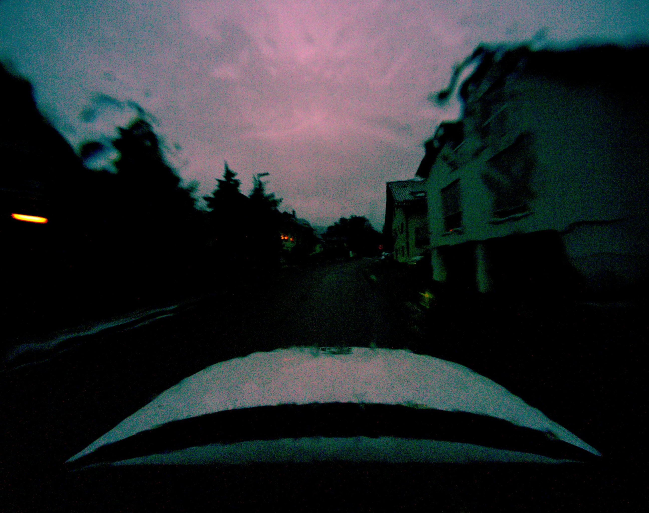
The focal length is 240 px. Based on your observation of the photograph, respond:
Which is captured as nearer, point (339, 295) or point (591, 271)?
point (591, 271)

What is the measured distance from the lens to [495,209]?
28.7 ft

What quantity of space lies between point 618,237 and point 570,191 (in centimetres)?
146

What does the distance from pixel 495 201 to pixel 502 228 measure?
109 centimetres

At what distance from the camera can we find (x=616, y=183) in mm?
5232

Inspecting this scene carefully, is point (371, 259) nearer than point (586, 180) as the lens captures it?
No

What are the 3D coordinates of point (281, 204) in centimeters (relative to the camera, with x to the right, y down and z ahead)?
(-466, -485, 2363)

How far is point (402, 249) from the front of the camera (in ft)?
89.4

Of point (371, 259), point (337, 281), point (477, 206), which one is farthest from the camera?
point (371, 259)

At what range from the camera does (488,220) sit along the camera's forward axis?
8.96 metres

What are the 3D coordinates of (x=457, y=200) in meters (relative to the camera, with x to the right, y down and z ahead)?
(5.91, -2.48, 11.21)

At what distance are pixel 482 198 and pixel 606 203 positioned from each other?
4.15 metres

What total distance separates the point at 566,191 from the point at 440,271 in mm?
7381

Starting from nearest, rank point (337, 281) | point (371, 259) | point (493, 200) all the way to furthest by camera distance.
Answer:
point (493, 200), point (337, 281), point (371, 259)

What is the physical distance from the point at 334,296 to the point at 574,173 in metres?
7.57

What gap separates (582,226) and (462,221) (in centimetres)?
486

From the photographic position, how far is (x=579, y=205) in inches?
229

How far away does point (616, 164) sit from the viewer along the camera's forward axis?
5232mm

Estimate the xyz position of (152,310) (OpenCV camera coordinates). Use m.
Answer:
(-4.86, 1.52, 6.67)

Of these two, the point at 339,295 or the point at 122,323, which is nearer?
the point at 122,323

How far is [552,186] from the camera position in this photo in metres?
6.46

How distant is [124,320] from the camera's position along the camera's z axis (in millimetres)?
5795

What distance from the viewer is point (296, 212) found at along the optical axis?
44.8m
